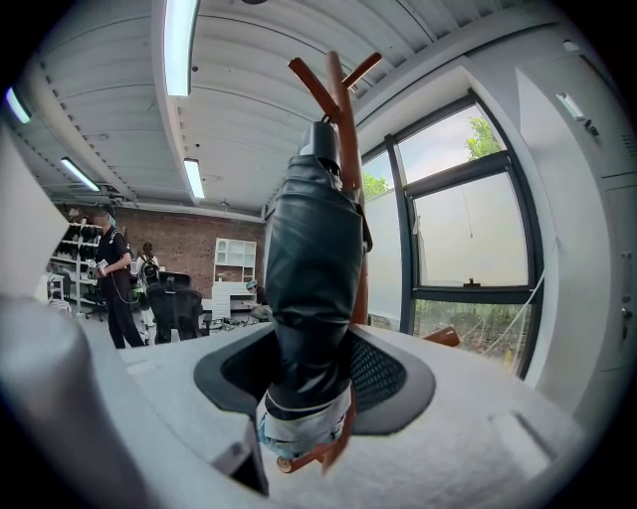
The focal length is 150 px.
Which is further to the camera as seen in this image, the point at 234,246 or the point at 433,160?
the point at 234,246

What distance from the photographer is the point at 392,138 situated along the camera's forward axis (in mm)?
1195

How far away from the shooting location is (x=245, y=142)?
1619 mm

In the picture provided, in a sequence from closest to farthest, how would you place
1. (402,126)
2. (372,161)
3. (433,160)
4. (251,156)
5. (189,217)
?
1. (433,160)
2. (402,126)
3. (372,161)
4. (251,156)
5. (189,217)

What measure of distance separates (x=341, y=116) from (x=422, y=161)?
1390mm

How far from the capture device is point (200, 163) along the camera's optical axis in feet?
6.120

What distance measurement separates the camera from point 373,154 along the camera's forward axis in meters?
1.430

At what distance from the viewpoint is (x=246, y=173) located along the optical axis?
2303mm

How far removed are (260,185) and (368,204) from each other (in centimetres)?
220.8

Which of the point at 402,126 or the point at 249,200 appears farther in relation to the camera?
the point at 249,200

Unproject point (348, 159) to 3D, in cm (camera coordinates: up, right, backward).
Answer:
(9.5, 3.3, -13.7)

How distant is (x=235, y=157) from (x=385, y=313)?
9.179ft

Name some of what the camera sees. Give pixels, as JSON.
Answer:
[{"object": "umbrella", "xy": [313, 278]}]

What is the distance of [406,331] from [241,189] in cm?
348.0

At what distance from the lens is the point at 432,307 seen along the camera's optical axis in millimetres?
937

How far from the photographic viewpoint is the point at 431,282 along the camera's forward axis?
0.955 meters

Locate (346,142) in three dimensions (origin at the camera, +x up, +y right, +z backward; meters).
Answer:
(0.122, 0.034, -0.143)

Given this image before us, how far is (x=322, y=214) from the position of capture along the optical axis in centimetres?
8.1
